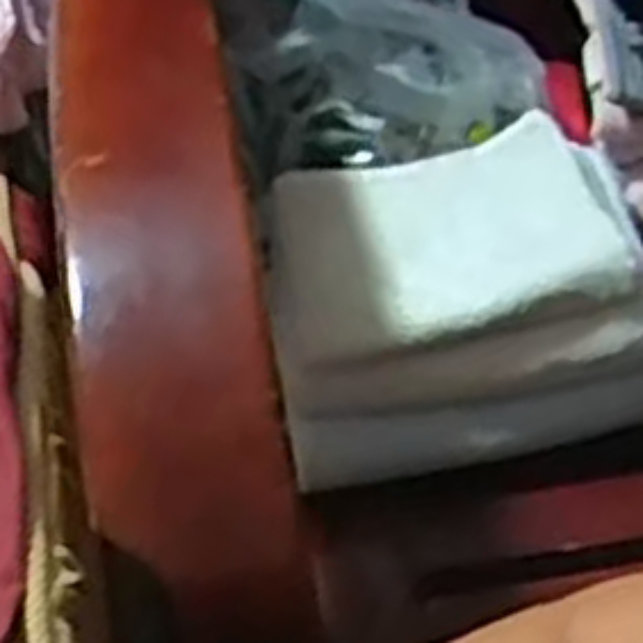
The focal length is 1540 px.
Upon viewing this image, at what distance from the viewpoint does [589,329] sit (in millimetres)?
731

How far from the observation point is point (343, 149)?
96.1 centimetres

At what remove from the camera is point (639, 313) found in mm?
736

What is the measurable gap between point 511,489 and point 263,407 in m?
0.257

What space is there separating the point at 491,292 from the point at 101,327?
239 mm

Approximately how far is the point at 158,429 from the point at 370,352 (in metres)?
0.216

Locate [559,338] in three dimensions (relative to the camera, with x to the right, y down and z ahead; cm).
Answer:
(11.4, 0.8, 73.0)

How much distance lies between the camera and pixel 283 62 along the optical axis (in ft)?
3.100

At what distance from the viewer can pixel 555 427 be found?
0.754 meters

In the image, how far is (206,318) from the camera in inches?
21.76

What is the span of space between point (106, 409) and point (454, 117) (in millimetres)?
437

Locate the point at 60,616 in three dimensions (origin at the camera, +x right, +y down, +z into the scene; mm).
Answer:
(-102, 116, 618)

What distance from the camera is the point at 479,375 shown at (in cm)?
73.7

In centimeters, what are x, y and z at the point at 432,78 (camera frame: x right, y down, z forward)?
(6.7, -14.6, 92.3)

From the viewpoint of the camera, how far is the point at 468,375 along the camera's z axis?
736 millimetres

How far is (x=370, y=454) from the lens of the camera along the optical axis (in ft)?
2.468
